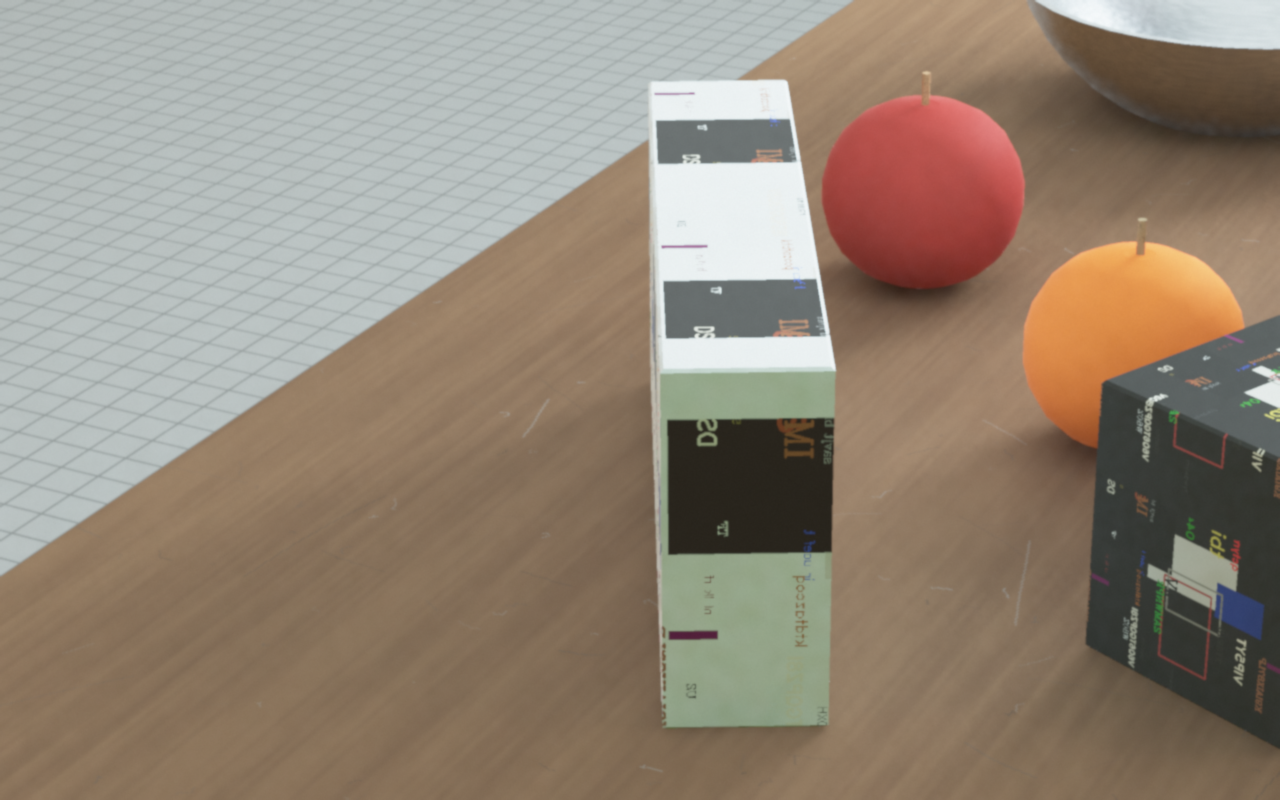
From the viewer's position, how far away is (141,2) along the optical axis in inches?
131.25

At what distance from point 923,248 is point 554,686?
248 millimetres

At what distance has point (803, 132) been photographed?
1.080 m

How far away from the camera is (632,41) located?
319.3 cm

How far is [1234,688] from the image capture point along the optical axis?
70.4 cm

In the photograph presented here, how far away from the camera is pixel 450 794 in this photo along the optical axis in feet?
2.245

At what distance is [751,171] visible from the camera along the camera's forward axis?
0.781 metres

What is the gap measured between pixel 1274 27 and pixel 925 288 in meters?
0.271

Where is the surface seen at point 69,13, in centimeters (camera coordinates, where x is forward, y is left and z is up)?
(330.0, 62.8, 42.5)

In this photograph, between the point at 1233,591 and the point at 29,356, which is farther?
the point at 29,356

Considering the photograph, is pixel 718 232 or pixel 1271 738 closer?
pixel 1271 738

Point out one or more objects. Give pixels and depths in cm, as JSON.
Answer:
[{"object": "box", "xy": [738, 411], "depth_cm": 67.4}]

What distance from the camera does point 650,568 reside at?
0.782 meters

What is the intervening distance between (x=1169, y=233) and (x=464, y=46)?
88.46 inches

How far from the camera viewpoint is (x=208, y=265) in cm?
263.9

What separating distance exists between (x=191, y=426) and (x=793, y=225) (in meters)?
1.643

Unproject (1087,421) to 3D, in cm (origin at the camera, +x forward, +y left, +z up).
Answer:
(81.9, -12.2, -0.6)
